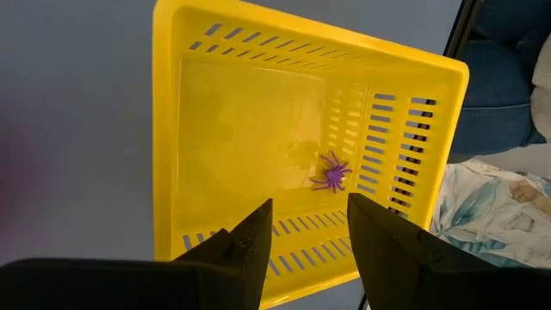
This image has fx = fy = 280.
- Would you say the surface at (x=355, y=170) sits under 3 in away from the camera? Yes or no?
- no
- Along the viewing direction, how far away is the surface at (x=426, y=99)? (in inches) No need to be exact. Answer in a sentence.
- In this image, the depth of the surface at (x=426, y=99) is roughly 6 in.
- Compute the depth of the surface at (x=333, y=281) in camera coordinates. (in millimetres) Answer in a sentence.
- From the lens, the surface at (x=333, y=281) is about 139 mm away.
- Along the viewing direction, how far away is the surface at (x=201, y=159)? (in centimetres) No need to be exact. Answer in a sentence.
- Looking through the camera, the surface at (x=201, y=159) is about 15 cm away.
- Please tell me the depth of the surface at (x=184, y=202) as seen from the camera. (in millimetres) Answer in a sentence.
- The camera sees the surface at (x=184, y=202) at a depth of 147 mm.
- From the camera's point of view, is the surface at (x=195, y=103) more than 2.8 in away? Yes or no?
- yes
